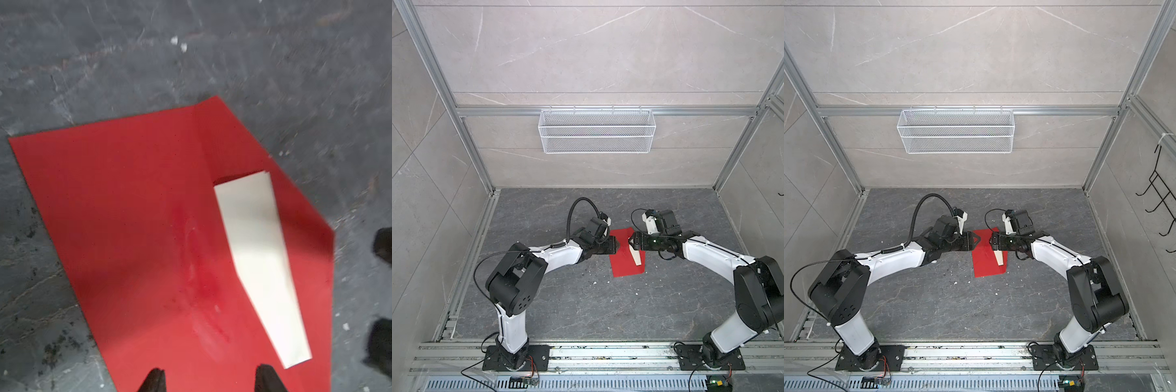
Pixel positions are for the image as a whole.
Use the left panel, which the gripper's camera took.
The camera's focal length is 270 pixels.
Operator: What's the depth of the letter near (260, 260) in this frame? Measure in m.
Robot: 0.190
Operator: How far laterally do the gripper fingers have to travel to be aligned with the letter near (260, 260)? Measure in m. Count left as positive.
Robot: -0.037
